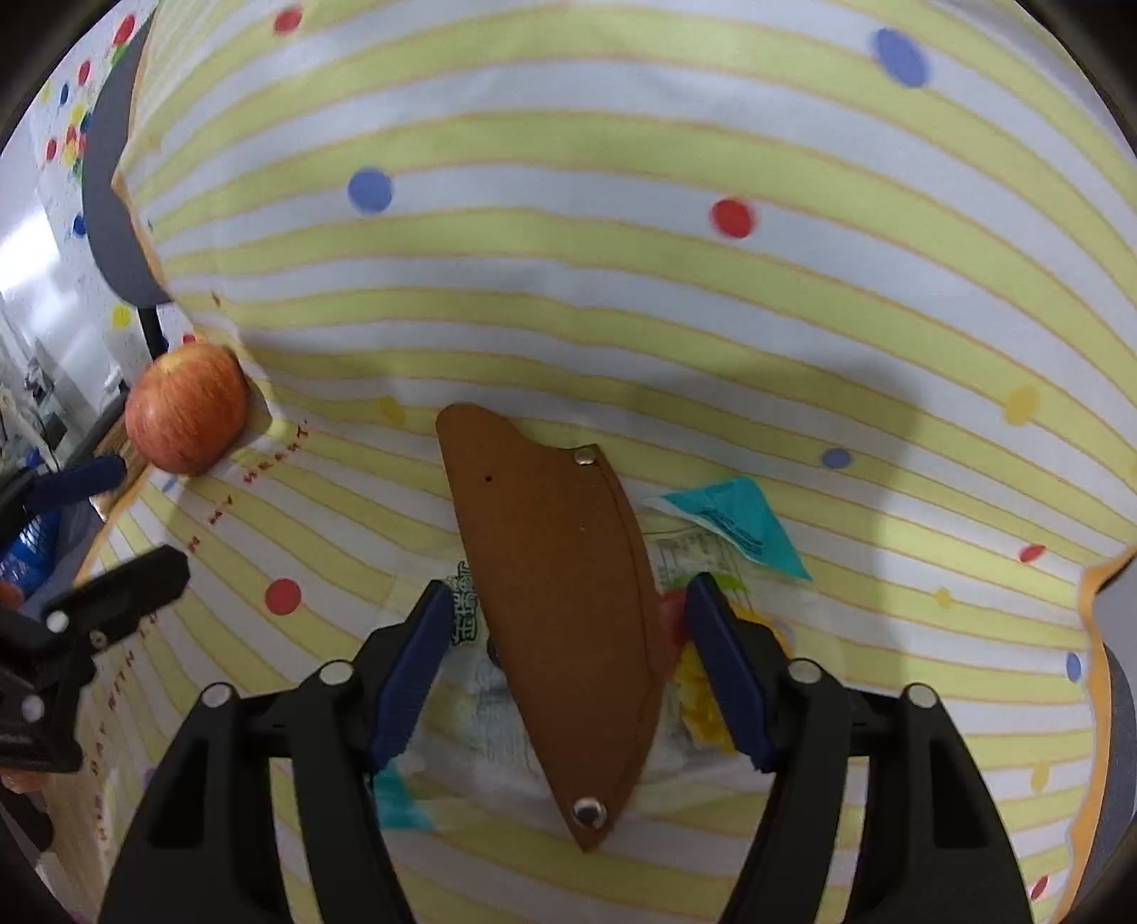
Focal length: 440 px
> Which side of the sheath at pixel column 562, row 605, right or left as the camera sees it, would you poke so that it slides closer to the wrappers at pixel column 733, row 527?
Left
> To avoid crossing, the arm entering from the image's left edge should take which object, the sheath at pixel column 562, row 605 or the wrappers at pixel column 733, row 527?
The sheath
